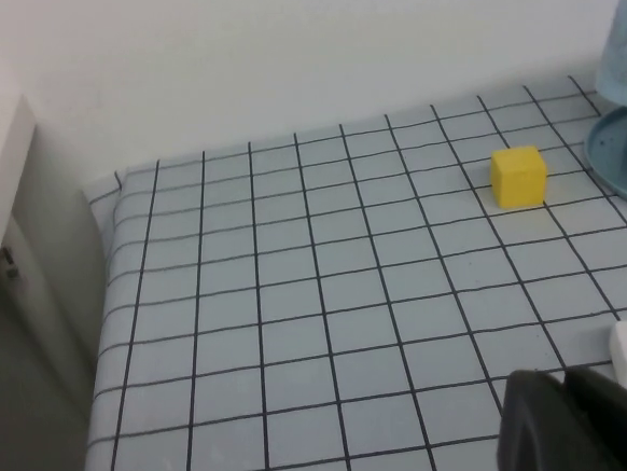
camera-to-point at (223,428) distance: 0.455 m.
depth reading for the point at (460,67): 0.755 m.
the point at (218,126) behind the point at (597,438) (depth): 0.663 m.
camera-to-point at (464,432) distance: 0.429 m.
